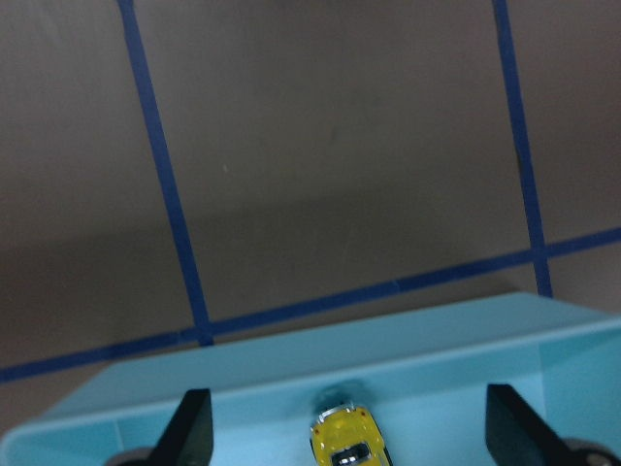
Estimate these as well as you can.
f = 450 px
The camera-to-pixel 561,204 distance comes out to 32 cm.
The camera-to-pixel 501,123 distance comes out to 32 cm.
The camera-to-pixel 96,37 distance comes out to 30 cm.
